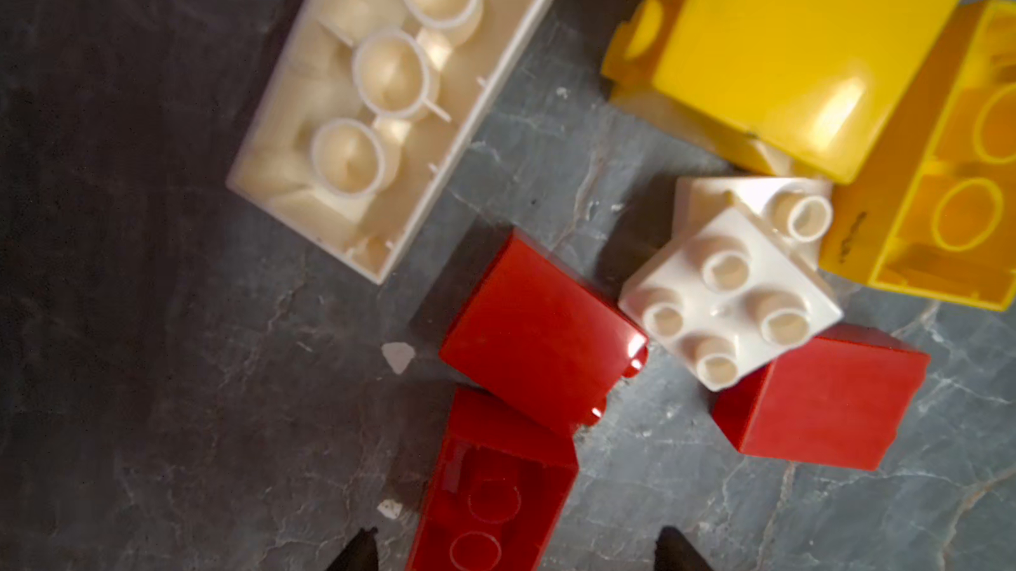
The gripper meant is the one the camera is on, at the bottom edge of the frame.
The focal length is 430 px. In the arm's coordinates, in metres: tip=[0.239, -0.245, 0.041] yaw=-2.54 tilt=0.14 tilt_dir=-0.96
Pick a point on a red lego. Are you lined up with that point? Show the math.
Red lego: pixel (507, 466)
Spot straight below the gripper: (513, 511)
Gap right in the image ≈ -0.003 m
Gap up in the image ≈ 0.010 m
Image right, in the arm's axes = (cos(yaw), sin(yaw)) = (cos(-2.54), sin(-2.54)) = (-0.824, -0.566)
Image up, in the arm's axes = (-sin(yaw), cos(yaw)) = (0.566, -0.824)
Move = gap right × image right + gap up × image up = -0.003 × (-0.824, -0.566) + 0.010 × (0.566, -0.824) = (0.008, -0.007) m
New position = tip + move = (0.239, -0.245) + (0.008, -0.007) = (0.247, -0.252) m
Length of the move = √(0.008² + (-0.007)²) = 0.011 m
Lined up (within 0.02 m)? 0.011 < 0.02, so yes
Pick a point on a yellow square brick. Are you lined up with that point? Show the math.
Yellow square brick: pixel (769, 51)
Spot straight below the gripper: (513, 511)
Gap right in the image ≈ 0.039 m
Gap up in the image ≈ 0.092 m
Image right, in the arm's axes = (cos(yaw), sin(yaw)) = (cos(-2.54), sin(-2.54)) = (-0.824, -0.566)
Image up, in the arm's axes = (-sin(yaw), cos(yaw)) = (0.566, -0.824)
Move = gap right × image right + gap up × image up = 0.039 × (-0.824, -0.566) + 0.092 × (0.566, -0.824) = (0.020, -0.098) m
New position = tip + move = (0.239, -0.245) + (0.020, -0.098) = (0.259, -0.343) m
Length of the move = √(0.020² + (-0.098)²) = 0.100 m
Lined up (within 0.02 m)? 0.100 ≥ 0.02, so no
